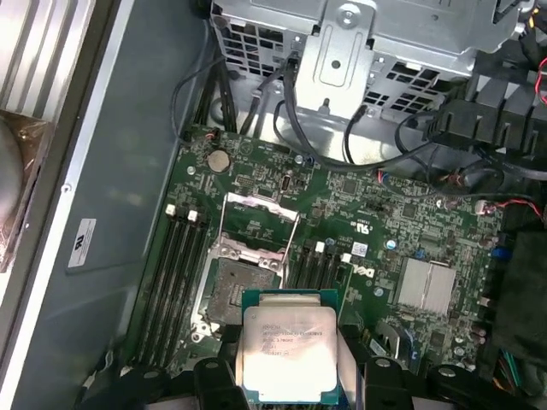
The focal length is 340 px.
The cpu cover at (x=261, y=225) is at a depth of 31cm.
Looking at the spot at (x=238, y=61) and the spot at (x=142, y=109), what sits nearer the lens is the spot at (x=142, y=109).
Comparing the spot at (x=144, y=168) and the spot at (x=474, y=214), the more distant object is the spot at (x=474, y=214).
Of the pair the spot at (x=186, y=112) and the spot at (x=451, y=32), the one farther out is the spot at (x=186, y=112).
The 3D distance between the spot at (x=144, y=168) and the cpu cover at (x=261, y=225) comes to 11cm.
From the spot at (x=474, y=214) to the spot at (x=238, y=61) it is 26cm.
